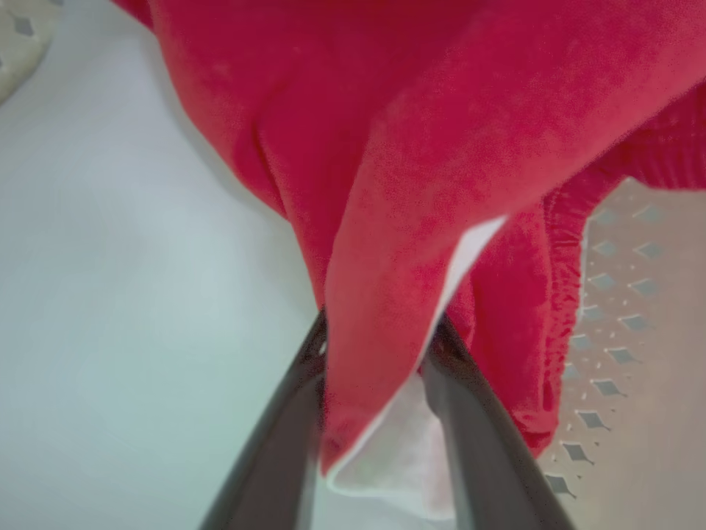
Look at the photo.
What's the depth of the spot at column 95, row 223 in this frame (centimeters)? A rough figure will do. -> 12
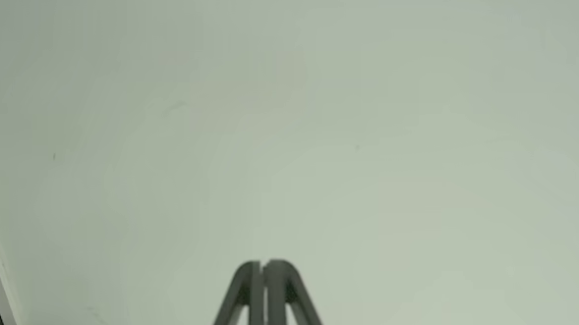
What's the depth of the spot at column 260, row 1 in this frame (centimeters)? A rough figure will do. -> 58
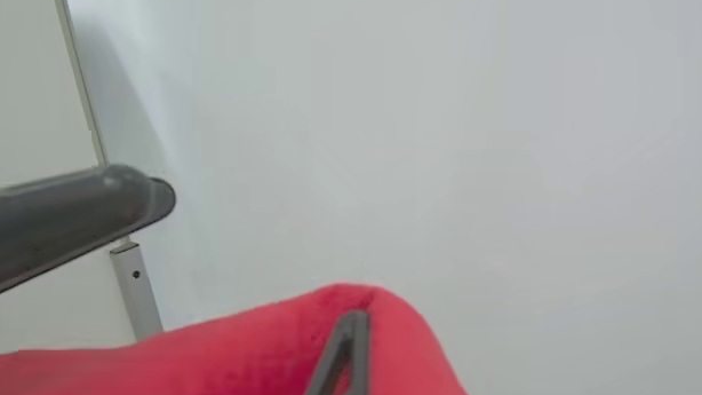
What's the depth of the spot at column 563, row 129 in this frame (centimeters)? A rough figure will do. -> 60
